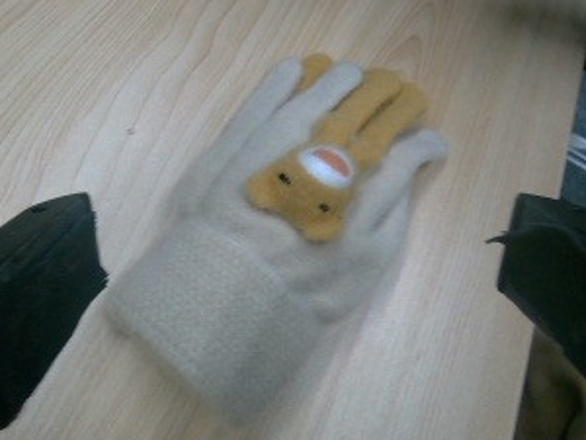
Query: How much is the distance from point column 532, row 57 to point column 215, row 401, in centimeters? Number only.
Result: 31.4
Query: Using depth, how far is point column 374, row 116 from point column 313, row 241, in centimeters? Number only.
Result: 9.3
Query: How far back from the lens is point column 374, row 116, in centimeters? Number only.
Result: 22.5
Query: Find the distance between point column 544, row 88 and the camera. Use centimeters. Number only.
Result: 29.9
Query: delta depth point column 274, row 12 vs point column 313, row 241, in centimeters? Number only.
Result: 11.1
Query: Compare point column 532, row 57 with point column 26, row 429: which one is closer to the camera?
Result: point column 26, row 429
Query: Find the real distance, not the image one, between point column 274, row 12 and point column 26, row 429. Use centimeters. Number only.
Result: 26.4
